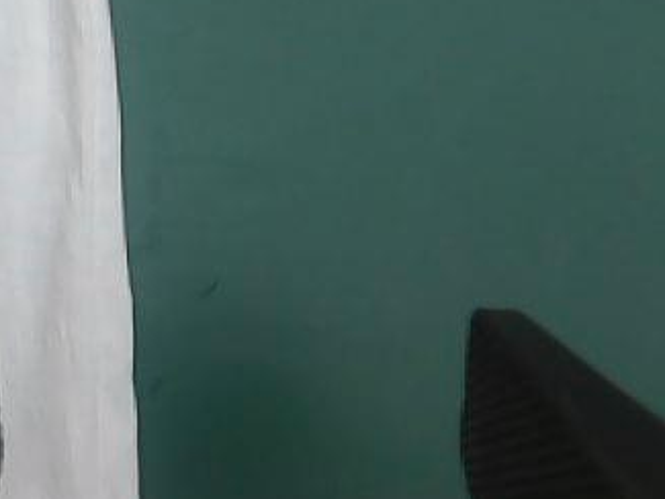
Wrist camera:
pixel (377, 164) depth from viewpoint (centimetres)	32
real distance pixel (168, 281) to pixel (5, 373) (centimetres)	6
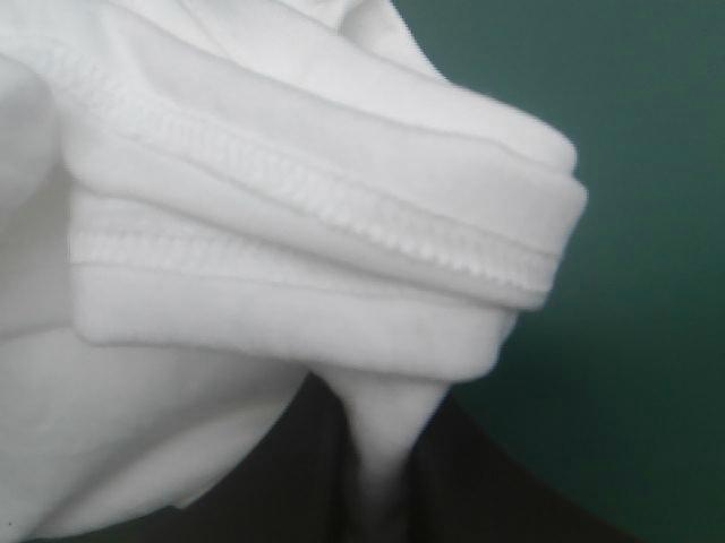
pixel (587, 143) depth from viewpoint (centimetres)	15
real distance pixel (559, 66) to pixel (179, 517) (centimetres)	14
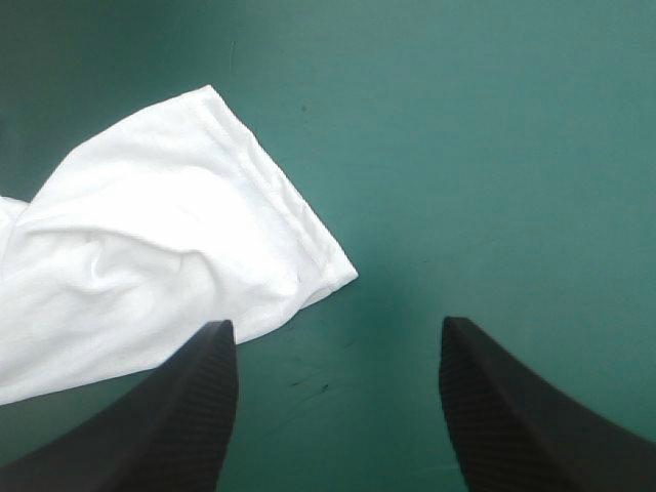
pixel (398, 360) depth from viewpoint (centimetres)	32
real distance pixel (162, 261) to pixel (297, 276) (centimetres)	9
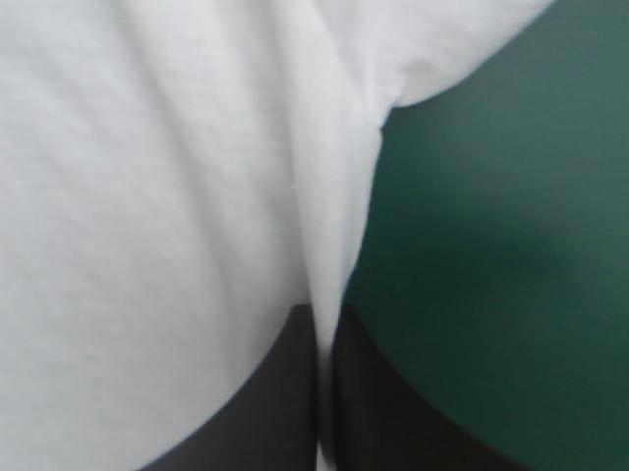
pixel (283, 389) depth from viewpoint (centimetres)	8
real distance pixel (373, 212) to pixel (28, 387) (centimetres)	12
